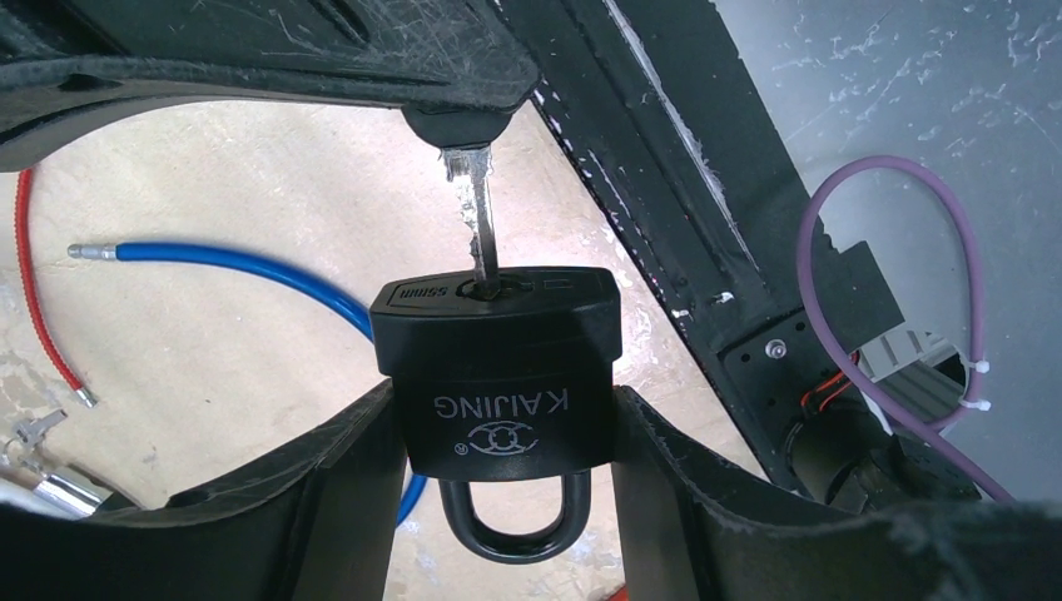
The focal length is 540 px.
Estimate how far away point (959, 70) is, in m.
0.309
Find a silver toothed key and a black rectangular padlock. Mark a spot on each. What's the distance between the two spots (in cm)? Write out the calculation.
Silver toothed key: pixel (466, 162), depth ≈ 12.1 cm
Black rectangular padlock: pixel (496, 363), depth ≈ 11.8 cm
Offset across the image ≈ 4.5 cm
Depth offset = 12.1 - 11.8 = 0.3 cm
Distance = √(offset across the image² + depth offset²) = √(4.5² + 0.3²) = 4.5 cm
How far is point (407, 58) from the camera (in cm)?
10.5
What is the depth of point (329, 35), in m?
0.101
